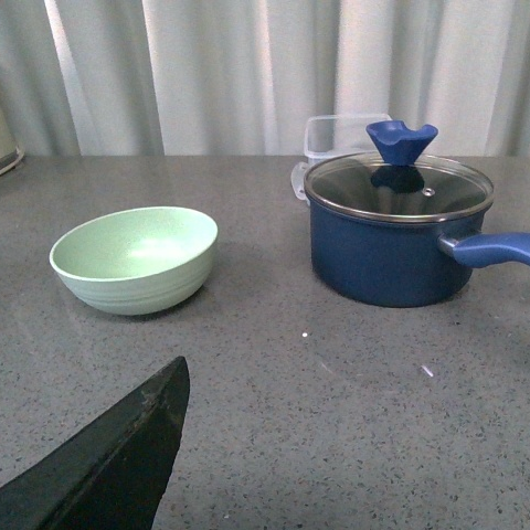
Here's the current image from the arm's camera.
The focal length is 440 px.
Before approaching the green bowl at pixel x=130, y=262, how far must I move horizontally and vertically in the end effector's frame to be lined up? The alignment correction needed for the green bowl at pixel x=130, y=262 in gripper coordinates is 20.0 centimeters left and 13.8 centimeters down.
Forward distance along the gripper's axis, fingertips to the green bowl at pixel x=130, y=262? The green bowl at pixel x=130, y=262 lies ahead of the gripper tips, along the gripper axis, by 29.9 centimeters.
